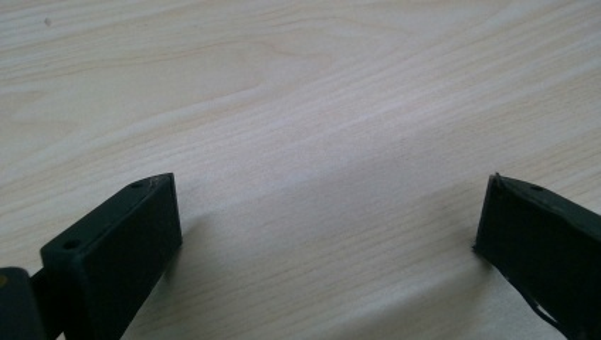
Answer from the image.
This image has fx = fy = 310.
Is the camera closer to the spot at (319, 214) than to the spot at (506, 17)? Answer yes or no. yes
Say the depth of the spot at (390, 118). 120 mm
Given the spot at (136, 274) and the spot at (407, 114), return the one farther from the camera. the spot at (407, 114)
Straight-line distance, the spot at (91, 80) to the spot at (390, 118)? 126 mm
